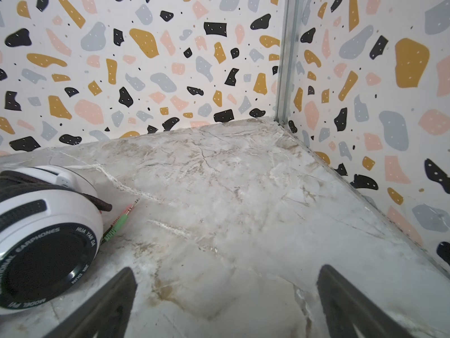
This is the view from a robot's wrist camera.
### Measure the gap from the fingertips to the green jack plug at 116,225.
around 19.7 centimeters

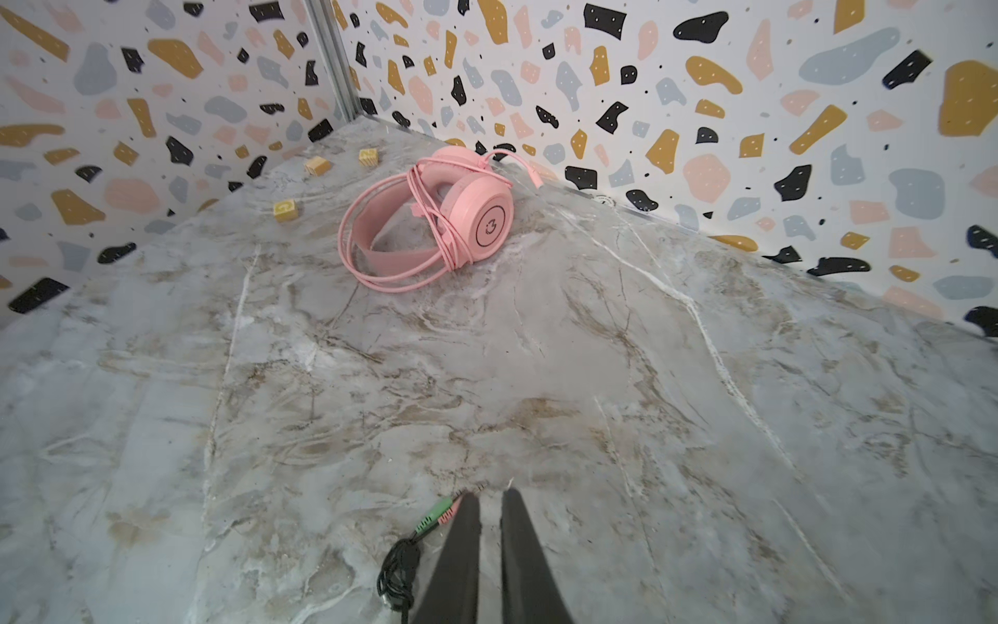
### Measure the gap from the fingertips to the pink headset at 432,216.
around 36.4 centimeters

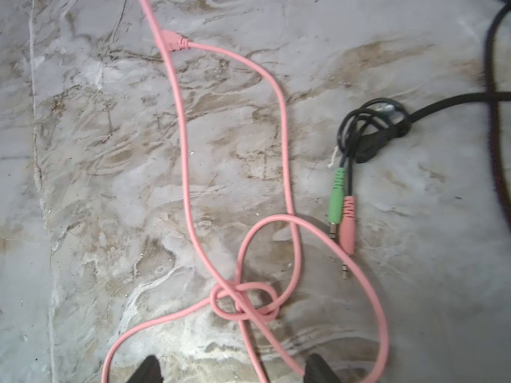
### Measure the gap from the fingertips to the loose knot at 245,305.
around 7.0 centimeters

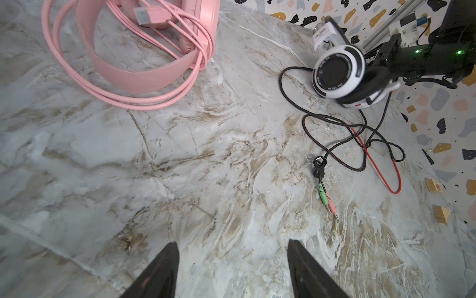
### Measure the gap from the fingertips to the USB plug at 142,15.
around 26.5 centimeters

